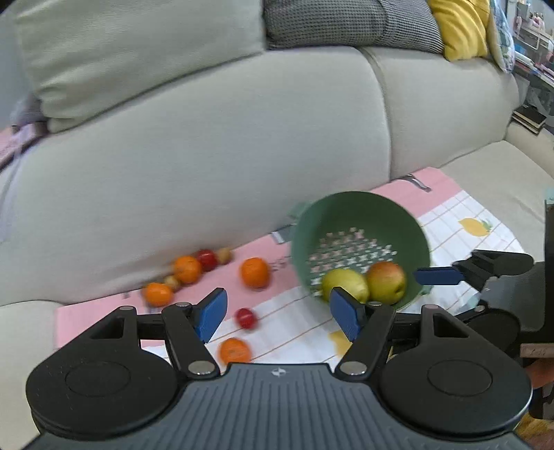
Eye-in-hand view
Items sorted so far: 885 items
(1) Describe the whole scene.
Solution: A black gripper is held over a pale sofa where a cloth with pink and white areas is spread out. On the cloth are a green bowl with holes holding two larger round items, and several small orange and red round items scattered beside it. Cushions rest along the top of the sofa.
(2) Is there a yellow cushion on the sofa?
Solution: Yes, there is.
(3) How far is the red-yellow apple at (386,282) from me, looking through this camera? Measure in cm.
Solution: 30.3cm
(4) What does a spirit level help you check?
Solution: It helps you check whether a surface is perfectly horizontal or vertical.
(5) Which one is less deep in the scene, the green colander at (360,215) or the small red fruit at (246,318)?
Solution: the small red fruit
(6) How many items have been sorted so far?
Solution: So far, 885 items have been sorted.
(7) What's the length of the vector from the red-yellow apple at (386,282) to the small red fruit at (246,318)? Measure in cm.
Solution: 18.8cm
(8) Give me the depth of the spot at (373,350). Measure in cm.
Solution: 6.9cm
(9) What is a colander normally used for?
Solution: Draining or rinsing food.
